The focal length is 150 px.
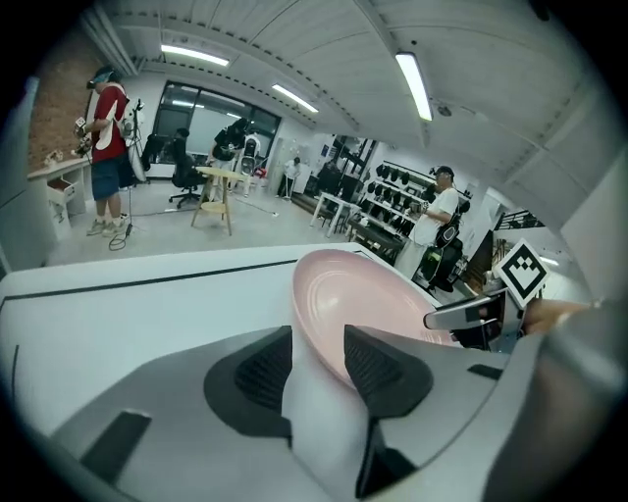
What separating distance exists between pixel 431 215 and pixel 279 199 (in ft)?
12.87

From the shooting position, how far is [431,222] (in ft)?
4.39

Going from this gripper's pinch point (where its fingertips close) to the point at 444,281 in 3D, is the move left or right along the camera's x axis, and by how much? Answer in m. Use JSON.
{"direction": "right", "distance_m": 2.015}

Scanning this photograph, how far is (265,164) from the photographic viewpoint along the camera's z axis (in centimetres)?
446.1

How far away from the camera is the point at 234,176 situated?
52.93 inches

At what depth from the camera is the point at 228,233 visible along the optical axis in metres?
1.73

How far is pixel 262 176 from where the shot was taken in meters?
4.43

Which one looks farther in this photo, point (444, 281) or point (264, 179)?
point (264, 179)

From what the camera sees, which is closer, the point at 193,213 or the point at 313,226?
the point at 193,213

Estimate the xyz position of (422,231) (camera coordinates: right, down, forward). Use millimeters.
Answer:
(1176, -236, 1423)

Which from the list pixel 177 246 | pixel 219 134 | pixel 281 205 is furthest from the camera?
pixel 281 205

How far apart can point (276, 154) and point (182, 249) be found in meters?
4.23

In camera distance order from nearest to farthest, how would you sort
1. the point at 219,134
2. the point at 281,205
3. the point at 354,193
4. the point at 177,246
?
the point at 177,246 → the point at 219,134 → the point at 354,193 → the point at 281,205

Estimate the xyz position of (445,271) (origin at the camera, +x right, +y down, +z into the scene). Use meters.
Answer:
(2.151, 0.297, 1.981)

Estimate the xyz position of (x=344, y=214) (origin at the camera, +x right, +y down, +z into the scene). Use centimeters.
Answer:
(65.1, -87.0, 321.0)

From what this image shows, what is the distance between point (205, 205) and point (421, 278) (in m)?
3.48

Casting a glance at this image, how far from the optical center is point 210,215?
1.94 m

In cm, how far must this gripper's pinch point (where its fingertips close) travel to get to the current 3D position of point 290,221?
304.3

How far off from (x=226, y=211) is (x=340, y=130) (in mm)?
4306

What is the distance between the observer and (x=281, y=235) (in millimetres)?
2266

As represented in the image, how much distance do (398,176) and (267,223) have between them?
2743mm

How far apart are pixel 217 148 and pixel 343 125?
352.9 cm

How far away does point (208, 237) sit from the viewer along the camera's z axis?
1499 millimetres

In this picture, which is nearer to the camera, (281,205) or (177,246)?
(177,246)

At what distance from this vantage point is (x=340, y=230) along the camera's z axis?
3.50 m

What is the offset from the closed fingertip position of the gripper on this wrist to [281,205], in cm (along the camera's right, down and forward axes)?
(-93.1, -133.5, 369.8)
